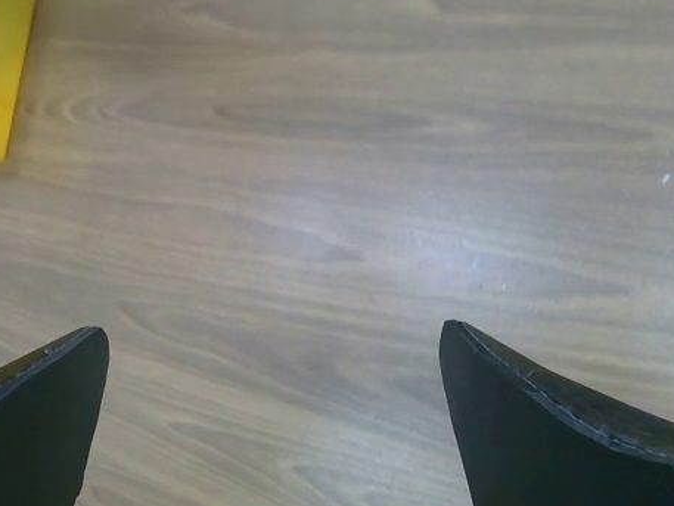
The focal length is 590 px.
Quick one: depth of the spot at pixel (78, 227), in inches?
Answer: It's roughly 17.4 in from the lens.
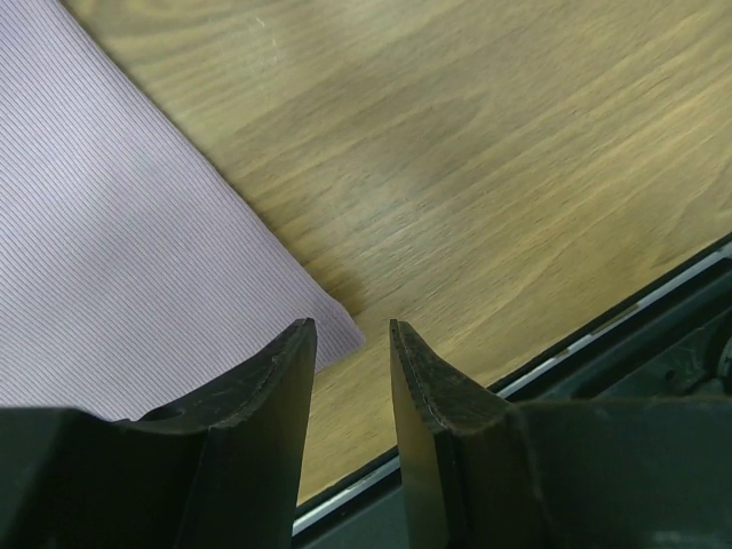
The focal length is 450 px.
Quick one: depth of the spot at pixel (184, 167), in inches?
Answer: It's roughly 5.7 in from the lens.
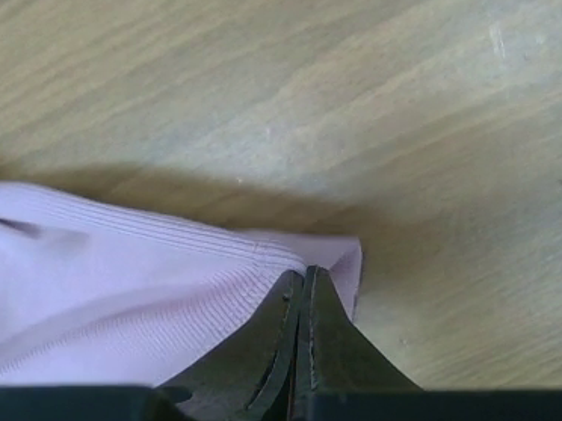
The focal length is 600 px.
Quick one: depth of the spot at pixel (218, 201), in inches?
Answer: It's roughly 8.1 in from the lens.
